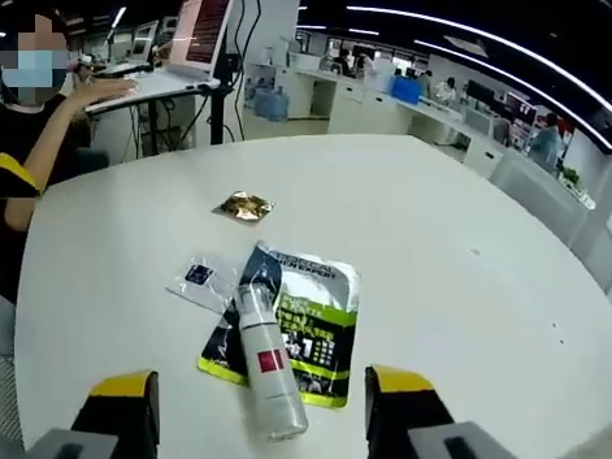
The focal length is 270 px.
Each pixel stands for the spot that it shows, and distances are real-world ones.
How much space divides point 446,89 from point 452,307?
530.7 centimetres

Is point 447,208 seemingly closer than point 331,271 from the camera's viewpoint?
No

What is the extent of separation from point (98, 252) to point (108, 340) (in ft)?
0.391

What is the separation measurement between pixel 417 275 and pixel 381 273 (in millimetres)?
52

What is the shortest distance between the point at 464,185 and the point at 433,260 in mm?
443

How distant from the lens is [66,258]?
21.7cm

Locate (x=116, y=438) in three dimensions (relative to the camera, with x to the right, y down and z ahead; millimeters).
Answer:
(-51, 59, 46)

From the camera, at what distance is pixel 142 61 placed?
996 millimetres

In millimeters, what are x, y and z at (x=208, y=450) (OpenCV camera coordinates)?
(-57, 143, 125)

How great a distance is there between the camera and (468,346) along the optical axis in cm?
23.5

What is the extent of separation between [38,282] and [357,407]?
0.333 meters

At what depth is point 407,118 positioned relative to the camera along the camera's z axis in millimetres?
2397

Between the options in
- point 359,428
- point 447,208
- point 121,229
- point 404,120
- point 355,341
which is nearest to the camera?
point 359,428

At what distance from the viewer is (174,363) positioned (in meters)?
0.170

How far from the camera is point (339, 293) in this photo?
262mm

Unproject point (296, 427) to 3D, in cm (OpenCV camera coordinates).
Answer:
(-0.1, 11.5, 13.0)

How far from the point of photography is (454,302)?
28.5cm

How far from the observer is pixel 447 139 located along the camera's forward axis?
3.879 meters

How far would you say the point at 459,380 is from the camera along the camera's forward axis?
0.662 feet

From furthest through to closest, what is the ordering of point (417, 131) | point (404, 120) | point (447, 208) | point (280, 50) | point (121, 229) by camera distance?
point (280, 50), point (417, 131), point (404, 120), point (447, 208), point (121, 229)

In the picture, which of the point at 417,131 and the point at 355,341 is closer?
the point at 355,341

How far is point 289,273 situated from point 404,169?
1.528ft

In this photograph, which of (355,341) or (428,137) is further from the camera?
(428,137)
